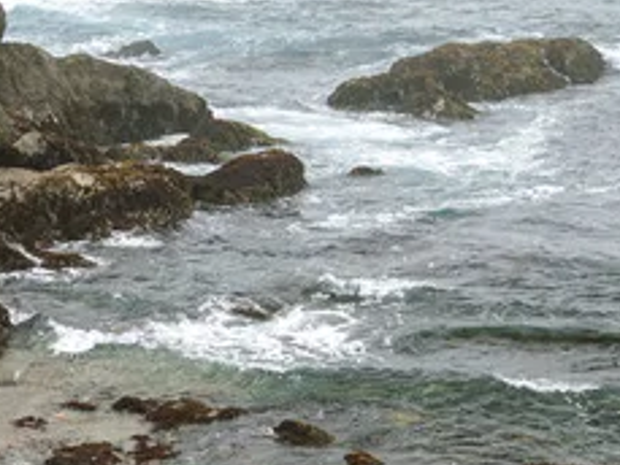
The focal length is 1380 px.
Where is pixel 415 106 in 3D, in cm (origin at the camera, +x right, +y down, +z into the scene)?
(411, -495, 5509)

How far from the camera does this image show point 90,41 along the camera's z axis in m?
65.1

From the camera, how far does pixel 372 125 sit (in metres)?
53.1

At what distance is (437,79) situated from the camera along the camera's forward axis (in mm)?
56403

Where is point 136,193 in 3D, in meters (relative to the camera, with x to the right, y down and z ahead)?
(-4.96, -1.13, 39.30)

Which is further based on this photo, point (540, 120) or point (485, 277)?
point (540, 120)

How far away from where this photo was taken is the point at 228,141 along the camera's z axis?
4750cm

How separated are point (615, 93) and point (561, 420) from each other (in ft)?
107

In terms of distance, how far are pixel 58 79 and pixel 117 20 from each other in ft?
82.8

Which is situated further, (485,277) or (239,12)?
(239,12)

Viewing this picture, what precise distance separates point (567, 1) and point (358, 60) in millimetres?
19466

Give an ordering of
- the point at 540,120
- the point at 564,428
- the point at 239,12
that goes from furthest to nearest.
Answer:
the point at 239,12
the point at 540,120
the point at 564,428

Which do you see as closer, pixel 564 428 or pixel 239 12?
pixel 564 428

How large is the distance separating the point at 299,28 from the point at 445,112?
59.3 feet

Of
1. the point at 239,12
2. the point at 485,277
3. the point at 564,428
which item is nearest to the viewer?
the point at 564,428

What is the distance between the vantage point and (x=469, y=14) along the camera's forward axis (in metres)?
73.7

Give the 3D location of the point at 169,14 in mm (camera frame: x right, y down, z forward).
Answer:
(-7446, -11526, 72824)

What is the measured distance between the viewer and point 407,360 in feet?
100

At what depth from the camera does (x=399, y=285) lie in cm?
3555

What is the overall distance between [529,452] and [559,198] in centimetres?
1851

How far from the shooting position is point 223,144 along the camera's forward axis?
4726 centimetres

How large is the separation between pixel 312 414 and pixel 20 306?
28.5 ft

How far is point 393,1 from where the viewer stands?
78430mm
